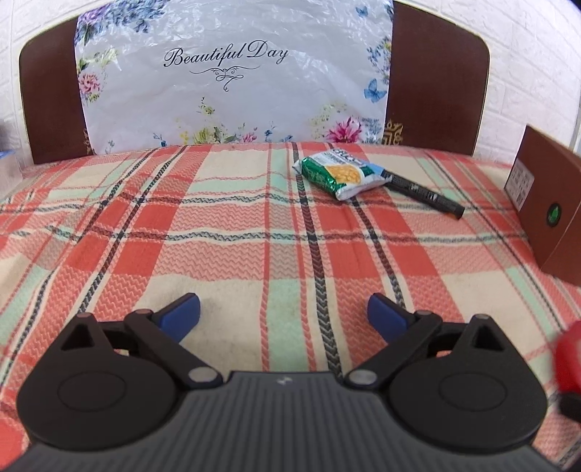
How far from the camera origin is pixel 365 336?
0.128 meters

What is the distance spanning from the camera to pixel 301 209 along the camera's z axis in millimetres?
216

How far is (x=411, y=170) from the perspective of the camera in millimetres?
295

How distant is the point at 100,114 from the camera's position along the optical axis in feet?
1.024

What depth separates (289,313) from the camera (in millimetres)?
139

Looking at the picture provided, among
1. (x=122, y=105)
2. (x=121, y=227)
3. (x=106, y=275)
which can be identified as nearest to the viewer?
(x=106, y=275)

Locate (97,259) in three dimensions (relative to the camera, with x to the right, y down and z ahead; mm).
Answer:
(-132, 19, 161)

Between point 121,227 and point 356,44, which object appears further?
point 356,44

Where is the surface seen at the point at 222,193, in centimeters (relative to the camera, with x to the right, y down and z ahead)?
(-5.2, -3.5, 23.3)

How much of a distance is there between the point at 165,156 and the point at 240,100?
125mm

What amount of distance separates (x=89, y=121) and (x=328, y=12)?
381 millimetres

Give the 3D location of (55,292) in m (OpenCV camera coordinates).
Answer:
(-0.153, 0.040, 0.133)

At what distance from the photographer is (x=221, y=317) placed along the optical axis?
13.6 centimetres

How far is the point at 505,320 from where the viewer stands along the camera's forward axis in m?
0.129

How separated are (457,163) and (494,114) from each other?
0.207m

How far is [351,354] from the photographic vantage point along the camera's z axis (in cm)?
12.0

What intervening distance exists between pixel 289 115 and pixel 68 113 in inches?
13.96

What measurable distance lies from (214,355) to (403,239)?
15.4 cm

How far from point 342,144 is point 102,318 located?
33.5cm

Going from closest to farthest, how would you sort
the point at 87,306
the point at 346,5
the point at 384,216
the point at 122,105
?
the point at 87,306 → the point at 384,216 → the point at 346,5 → the point at 122,105

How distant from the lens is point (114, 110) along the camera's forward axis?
0.313 m

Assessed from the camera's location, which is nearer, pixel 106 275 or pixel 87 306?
pixel 87 306
